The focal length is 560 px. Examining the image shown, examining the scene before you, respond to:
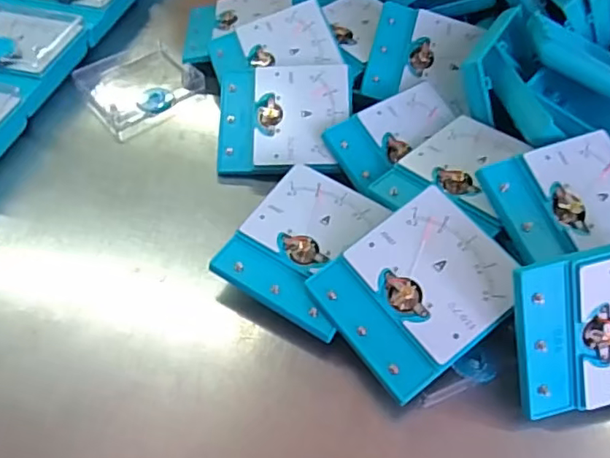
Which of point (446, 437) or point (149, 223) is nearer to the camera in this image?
point (446, 437)

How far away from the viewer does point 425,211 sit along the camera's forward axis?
370 millimetres

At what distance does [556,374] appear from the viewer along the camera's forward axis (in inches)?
12.82

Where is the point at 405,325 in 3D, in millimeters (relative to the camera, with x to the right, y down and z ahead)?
(62, 59, 342)

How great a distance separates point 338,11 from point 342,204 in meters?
0.246

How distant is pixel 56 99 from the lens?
52.6 centimetres

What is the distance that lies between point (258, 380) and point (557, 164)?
25.0 cm

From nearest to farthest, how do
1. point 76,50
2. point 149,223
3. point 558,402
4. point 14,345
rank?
point 558,402 < point 14,345 < point 149,223 < point 76,50

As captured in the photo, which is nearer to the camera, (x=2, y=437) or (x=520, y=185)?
(x=2, y=437)

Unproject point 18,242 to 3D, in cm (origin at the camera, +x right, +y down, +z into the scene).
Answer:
(-21.7, 1.1, 41.8)

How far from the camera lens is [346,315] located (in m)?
0.354

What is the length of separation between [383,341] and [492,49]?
260 mm

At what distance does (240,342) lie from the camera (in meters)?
0.372

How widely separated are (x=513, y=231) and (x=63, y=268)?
31.5 centimetres

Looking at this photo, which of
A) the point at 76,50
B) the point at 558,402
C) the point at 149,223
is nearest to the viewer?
the point at 558,402

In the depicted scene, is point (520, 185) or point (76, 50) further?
point (76, 50)

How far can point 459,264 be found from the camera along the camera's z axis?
13.88 inches

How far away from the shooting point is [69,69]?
53.5cm

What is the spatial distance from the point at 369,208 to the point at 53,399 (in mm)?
247

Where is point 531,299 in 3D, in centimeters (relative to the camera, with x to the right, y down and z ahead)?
(12.6, 3.9, 31.0)

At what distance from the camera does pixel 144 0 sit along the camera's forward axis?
0.655m

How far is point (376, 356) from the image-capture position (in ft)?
1.124

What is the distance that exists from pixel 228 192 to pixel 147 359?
15.7 cm
